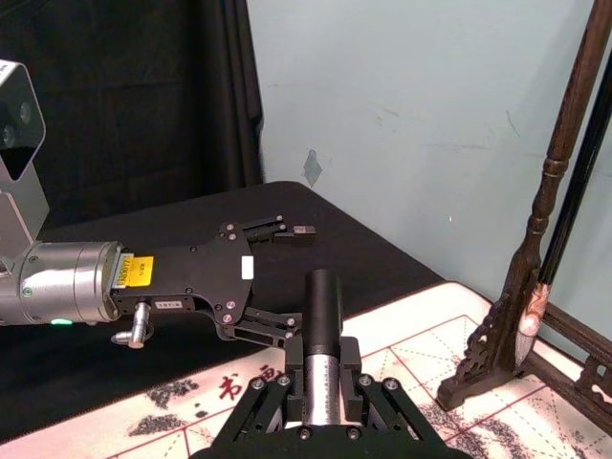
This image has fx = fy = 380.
From where the picture was taken, the marker at column 321, row 306 is about 16.6 cm away.
The z-distance from the camera to the surface at column 301, row 352 is 15.4 cm.
The distance between the lens and the surface at column 344, row 444 is 10.6 cm.
